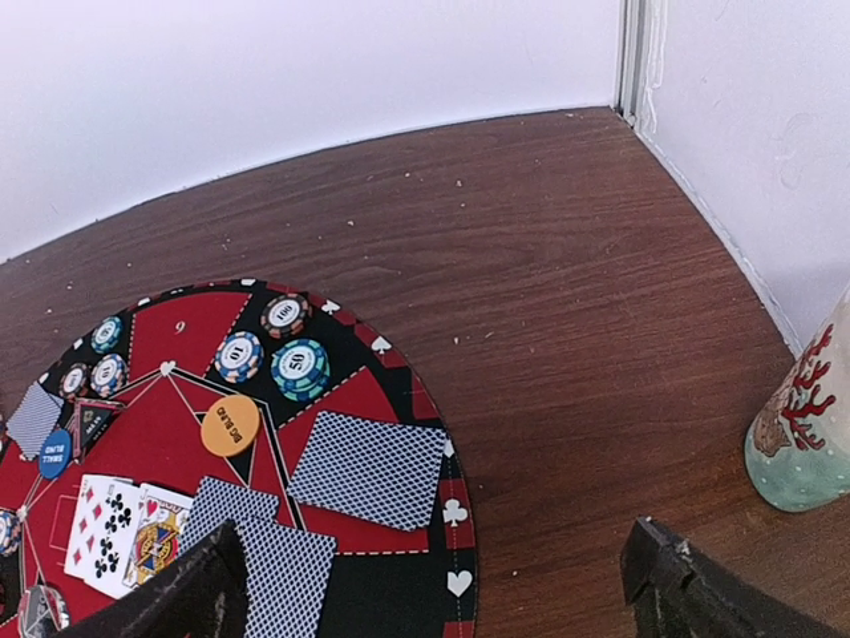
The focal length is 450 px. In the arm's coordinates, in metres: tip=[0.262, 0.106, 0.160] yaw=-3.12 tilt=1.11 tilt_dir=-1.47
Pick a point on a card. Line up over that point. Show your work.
Card: pixel (164, 508)
Spot straight below the gripper: (483, 598)
Gap right in the picture: about -0.210 m
Gap up in the picture: about 0.044 m
Picture right, in the arm's axes = (cos(yaw), sin(yaw)) = (cos(-3.12), sin(-3.12)) = (-1.000, -0.022)
Picture up, in the arm's axes = (-sin(yaw), cos(yaw)) = (0.022, -1.000)
Move = gap right * picture right + gap up * picture up = -0.210 * (-1.000, -0.022) + 0.044 * (0.022, -1.000) = (0.211, -0.039) m
Target = tip + move = (0.262, 0.106) + (0.211, -0.039) = (0.473, 0.067) m
Distance to move = sqrt(0.211^2 + (-0.039)^2) = 0.215 m
Lined up to begin with (within 0.02 m)? 0.215 >= 0.02, so no
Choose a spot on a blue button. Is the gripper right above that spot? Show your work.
Blue button: pixel (57, 452)
Spot straight below the gripper: (483, 598)
Gap right in the picture: about -0.358 m
Gap up in the picture: about 0.077 m
Picture right, in the arm's axes = (cos(yaw), sin(yaw)) = (cos(-3.12), sin(-3.12)) = (-1.000, -0.022)
Picture up, in the arm's axes = (-sin(yaw), cos(yaw)) = (0.022, -1.000)
Move = gap right * picture right + gap up * picture up = -0.358 * (-1.000, -0.022) + 0.077 * (0.022, -1.000) = (0.360, -0.069) m
Target = tip + move = (0.262, 0.106) + (0.360, -0.069) = (0.622, 0.037) m
Distance to move = sqrt(0.360^2 + (-0.069)^2) = 0.367 m
Lined up (within 0.02 m)? 0.367 >= 0.02, so no
